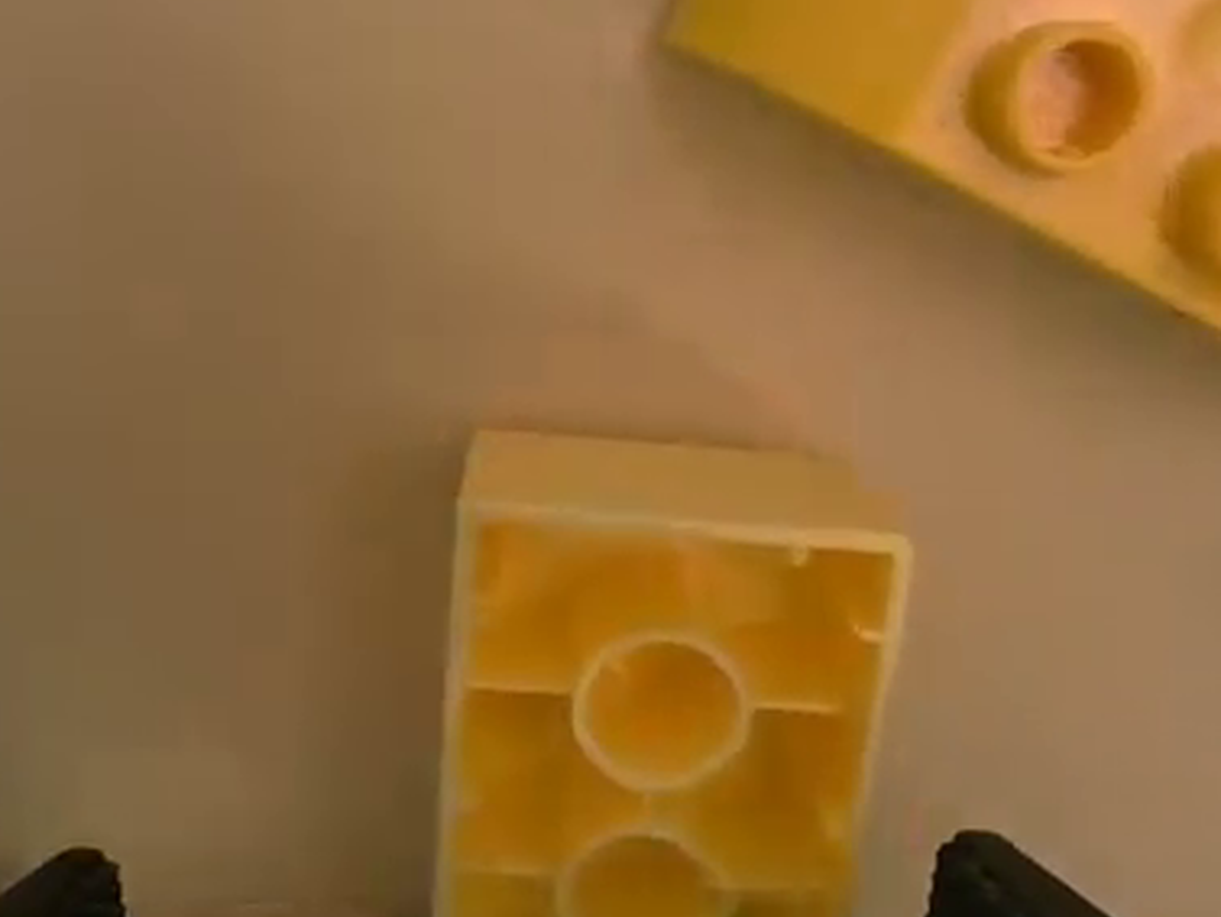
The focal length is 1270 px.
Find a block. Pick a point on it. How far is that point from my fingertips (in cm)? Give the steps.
Where the fingertips would meet: pixel (529, 912), depth ≈ 9.5 cm
Block: pixel (678, 617), depth ≈ 9.6 cm
Forward = object depth − fingertip depth = 9.6 − 9.5 = 0.1 cm
Right of the fingertips ≈ 1.1 cm
Down from the fingertips ≈ -2.2 cm
Distance = √(forward² + right² + down²) = √(0.1² + 1.1² + (-2.2)²) = 2.5 cm
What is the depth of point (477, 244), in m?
0.108
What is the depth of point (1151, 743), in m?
0.120
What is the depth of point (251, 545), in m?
0.117
